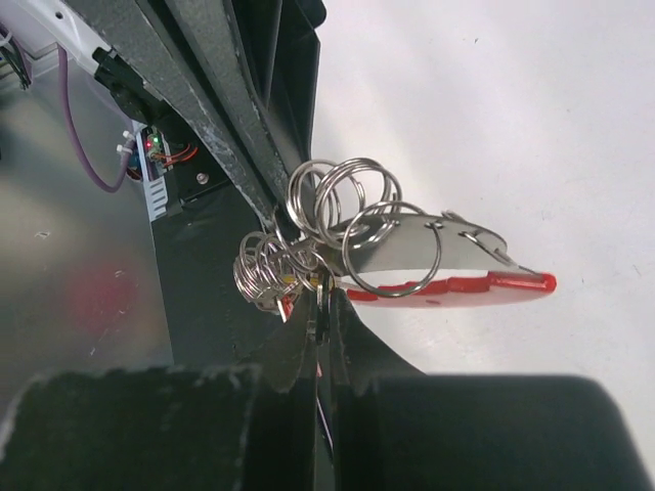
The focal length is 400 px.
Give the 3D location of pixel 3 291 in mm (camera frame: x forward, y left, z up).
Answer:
(496, 409, -51)

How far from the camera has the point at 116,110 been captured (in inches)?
22.37

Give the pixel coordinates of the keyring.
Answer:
(348,205)

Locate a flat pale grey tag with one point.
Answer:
(409,256)

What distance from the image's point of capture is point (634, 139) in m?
0.374

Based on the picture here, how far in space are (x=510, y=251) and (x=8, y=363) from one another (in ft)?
1.838

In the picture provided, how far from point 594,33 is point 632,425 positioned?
388 mm

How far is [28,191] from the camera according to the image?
0.549 meters

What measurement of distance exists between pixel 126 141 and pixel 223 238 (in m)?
0.228

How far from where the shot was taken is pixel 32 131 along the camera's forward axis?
59.1 centimetres

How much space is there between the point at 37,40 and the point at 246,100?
2.493 feet

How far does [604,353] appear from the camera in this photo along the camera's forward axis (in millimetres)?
322

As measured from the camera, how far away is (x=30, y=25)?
62.2 centimetres

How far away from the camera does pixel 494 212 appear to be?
0.383 metres

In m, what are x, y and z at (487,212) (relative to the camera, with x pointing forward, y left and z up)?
(0.385, -0.153, 0.037)

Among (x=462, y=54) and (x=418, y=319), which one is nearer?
(x=418, y=319)

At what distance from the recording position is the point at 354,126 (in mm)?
457

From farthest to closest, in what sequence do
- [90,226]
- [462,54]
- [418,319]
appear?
[90,226], [462,54], [418,319]
